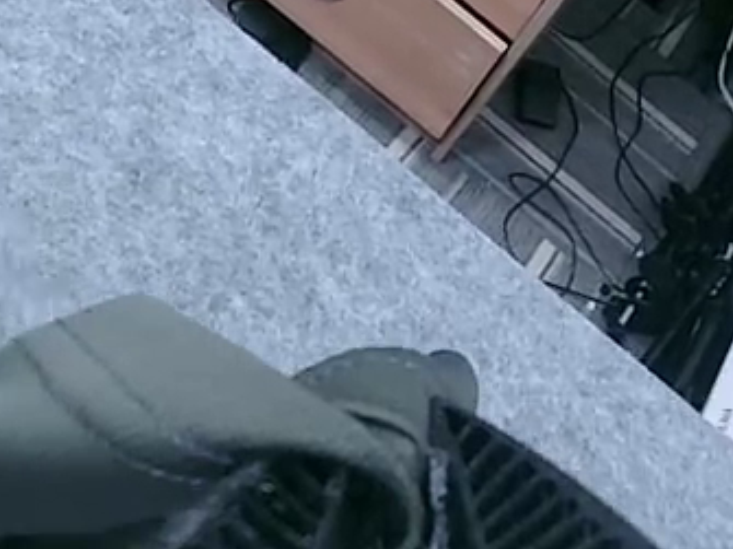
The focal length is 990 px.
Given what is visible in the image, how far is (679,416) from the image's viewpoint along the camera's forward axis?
35.2 cm

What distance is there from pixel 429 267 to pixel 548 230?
36.18 inches

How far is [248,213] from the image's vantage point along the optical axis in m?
0.33

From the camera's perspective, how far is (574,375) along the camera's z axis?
346mm

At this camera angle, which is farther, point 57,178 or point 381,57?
point 381,57

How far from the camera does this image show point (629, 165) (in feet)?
4.34

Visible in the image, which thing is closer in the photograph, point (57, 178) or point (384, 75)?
point (57, 178)

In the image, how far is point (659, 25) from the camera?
4.685ft

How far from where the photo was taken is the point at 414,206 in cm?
35.3

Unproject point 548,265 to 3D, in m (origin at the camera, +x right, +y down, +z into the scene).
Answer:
(0.225, -0.011, 1.219)

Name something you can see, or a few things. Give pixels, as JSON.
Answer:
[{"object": "olive shirt", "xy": [119, 410]}]

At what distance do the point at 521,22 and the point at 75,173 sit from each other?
31.41 inches

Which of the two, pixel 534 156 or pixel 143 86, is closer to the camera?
pixel 143 86

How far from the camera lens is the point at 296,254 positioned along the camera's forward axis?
0.33 meters

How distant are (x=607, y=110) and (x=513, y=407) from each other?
1.08 meters

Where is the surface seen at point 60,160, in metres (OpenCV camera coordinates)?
(-0.094, -0.035, 0.321)

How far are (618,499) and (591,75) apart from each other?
1102 millimetres

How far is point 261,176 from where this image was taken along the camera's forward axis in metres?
0.34
